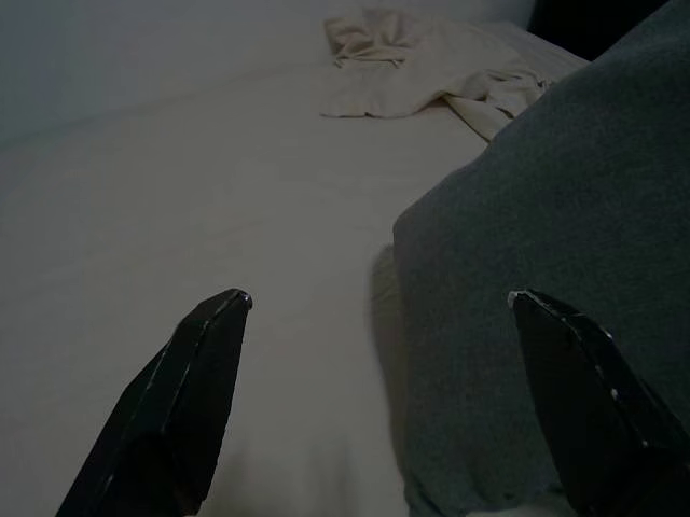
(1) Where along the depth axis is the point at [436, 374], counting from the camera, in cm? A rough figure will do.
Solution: Approximately 31 cm
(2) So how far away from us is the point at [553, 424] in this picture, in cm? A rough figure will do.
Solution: Approximately 9 cm
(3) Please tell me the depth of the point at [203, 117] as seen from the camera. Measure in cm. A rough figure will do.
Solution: Approximately 77 cm
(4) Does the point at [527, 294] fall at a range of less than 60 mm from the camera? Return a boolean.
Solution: False
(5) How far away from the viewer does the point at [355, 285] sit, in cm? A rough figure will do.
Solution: Approximately 49 cm
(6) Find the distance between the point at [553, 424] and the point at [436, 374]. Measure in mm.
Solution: Approximately 226 mm
